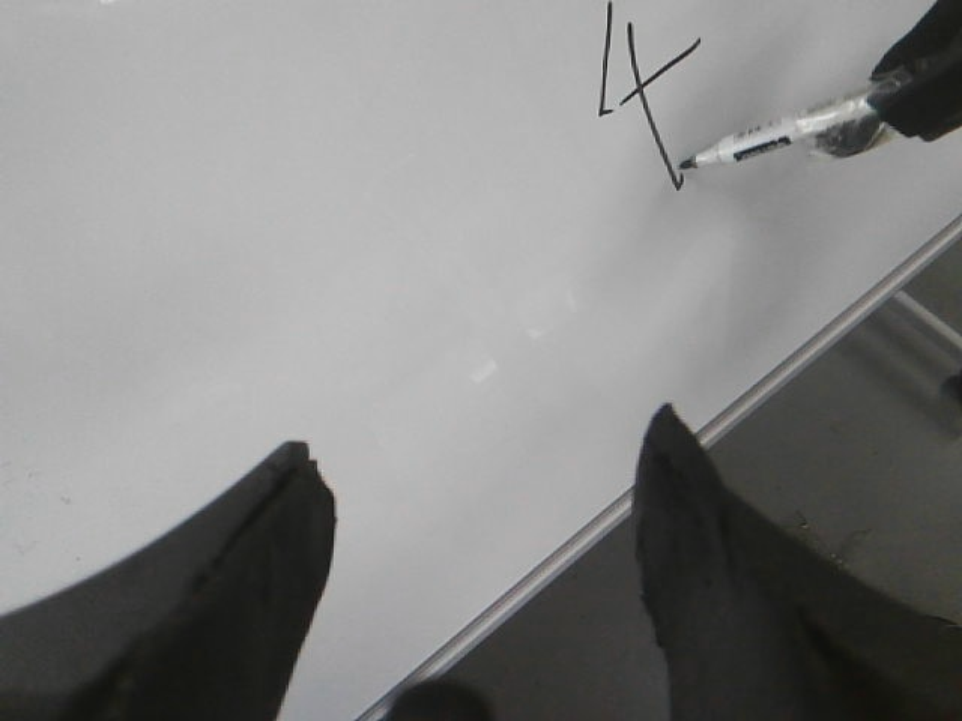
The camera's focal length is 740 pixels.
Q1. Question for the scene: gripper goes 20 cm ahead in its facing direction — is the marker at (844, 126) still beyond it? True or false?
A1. True.

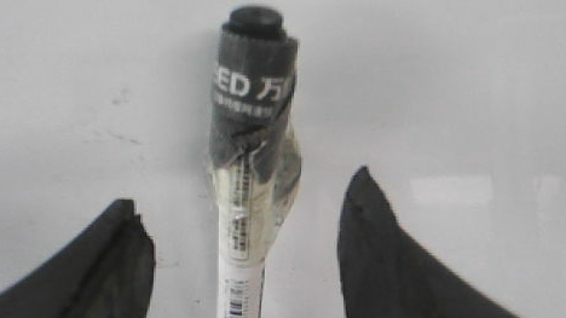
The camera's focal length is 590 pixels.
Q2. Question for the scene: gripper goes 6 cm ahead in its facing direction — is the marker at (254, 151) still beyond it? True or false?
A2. False.

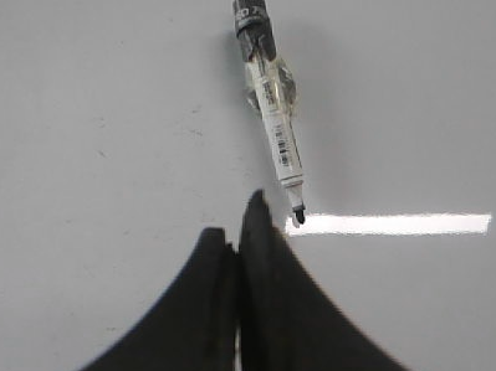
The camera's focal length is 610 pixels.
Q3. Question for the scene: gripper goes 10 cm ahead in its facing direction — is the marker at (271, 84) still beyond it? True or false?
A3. True.

